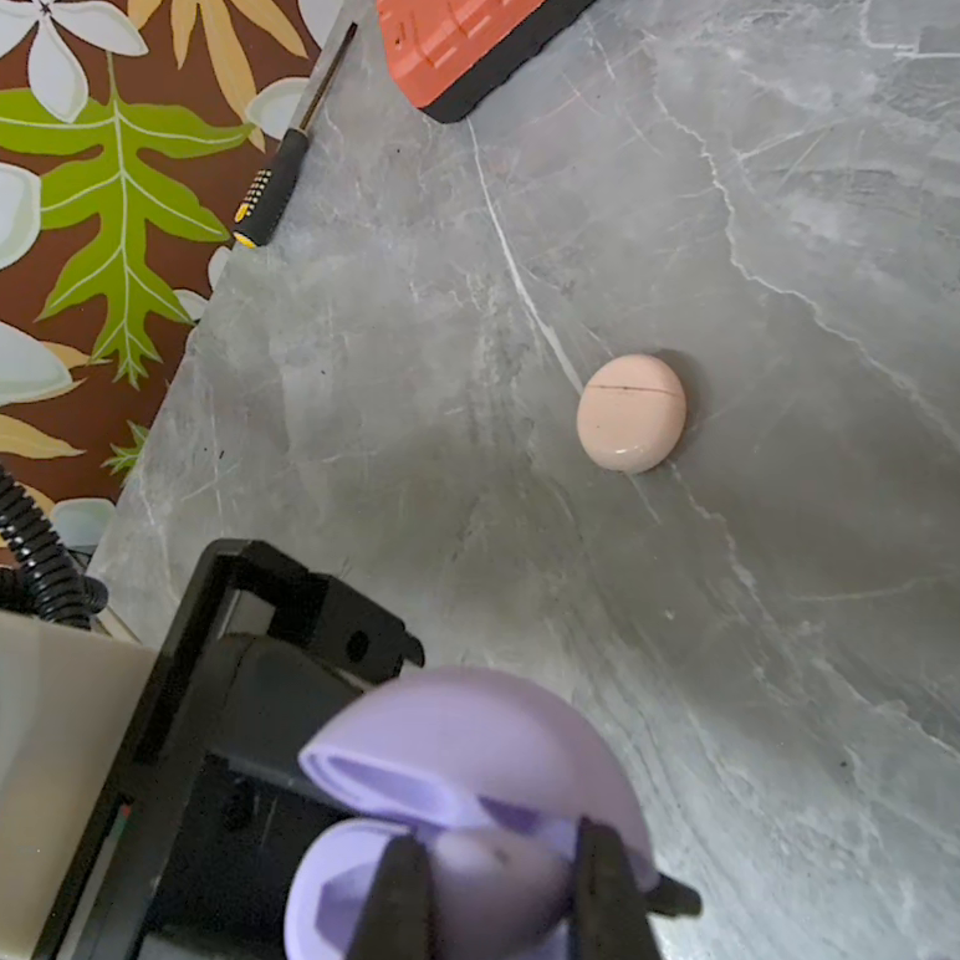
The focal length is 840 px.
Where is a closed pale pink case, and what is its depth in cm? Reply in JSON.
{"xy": [632, 415], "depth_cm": 35.4}
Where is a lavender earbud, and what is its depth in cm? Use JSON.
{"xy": [495, 890], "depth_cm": 8.7}
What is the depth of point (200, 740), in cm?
14.5
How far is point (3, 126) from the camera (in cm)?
62.0
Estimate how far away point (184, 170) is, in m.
0.721
